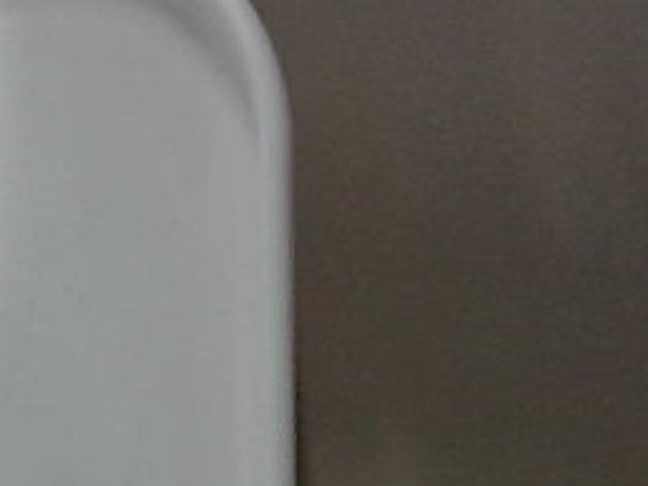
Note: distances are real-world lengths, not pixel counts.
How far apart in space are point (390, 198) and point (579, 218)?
3.2 cm

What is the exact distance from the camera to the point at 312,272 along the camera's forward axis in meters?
0.210

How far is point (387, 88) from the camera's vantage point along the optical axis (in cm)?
20.4

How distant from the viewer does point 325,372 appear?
0.211 meters

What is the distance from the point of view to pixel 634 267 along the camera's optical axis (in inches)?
7.72

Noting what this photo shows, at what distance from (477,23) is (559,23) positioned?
0.013 metres

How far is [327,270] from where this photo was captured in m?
0.209

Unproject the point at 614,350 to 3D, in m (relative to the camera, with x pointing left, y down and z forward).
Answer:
(-0.047, 0.017, 0.198)

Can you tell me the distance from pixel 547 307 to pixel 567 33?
0.046 metres

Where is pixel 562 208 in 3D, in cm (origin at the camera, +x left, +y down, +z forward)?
(-3.9, -0.6, 19.8)

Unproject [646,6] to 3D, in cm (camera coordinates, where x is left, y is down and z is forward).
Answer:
(-5.2, -3.8, 19.3)

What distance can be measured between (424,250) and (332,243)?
0.054 ft

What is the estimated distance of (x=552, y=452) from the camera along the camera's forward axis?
202 millimetres

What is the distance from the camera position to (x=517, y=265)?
20.1cm

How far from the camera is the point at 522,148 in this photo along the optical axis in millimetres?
199

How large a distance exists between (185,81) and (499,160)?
55 millimetres

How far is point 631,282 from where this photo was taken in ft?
0.644
